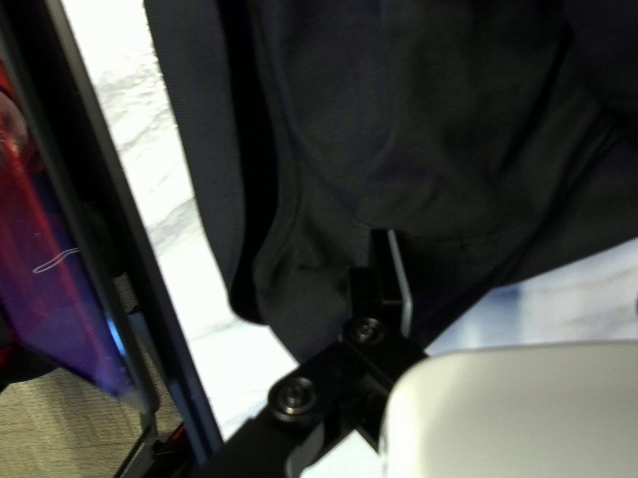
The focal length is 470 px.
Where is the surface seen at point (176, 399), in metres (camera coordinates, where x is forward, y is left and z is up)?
(0.290, 0.088, -0.100)

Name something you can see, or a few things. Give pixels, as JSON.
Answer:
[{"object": "band", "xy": [197, 178]}]

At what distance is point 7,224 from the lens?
0.292 metres

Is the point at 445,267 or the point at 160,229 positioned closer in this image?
the point at 445,267

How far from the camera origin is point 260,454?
0.087 meters

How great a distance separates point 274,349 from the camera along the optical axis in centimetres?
25.7

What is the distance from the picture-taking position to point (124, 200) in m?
0.240

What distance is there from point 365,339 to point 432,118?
95 mm

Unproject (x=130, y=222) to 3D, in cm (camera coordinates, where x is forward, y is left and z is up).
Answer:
(24.4, 9.8, 0.9)

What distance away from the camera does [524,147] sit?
0.173m

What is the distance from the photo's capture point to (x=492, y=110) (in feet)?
0.549

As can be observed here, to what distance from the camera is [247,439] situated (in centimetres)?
9.0

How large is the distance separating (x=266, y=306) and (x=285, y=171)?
0.185ft

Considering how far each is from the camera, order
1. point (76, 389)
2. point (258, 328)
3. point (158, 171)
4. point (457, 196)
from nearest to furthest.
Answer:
point (457, 196) → point (158, 171) → point (258, 328) → point (76, 389)

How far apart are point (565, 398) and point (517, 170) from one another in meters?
0.121

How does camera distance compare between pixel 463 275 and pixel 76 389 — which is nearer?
pixel 463 275

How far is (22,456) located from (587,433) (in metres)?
2.061

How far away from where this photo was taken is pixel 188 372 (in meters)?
0.281
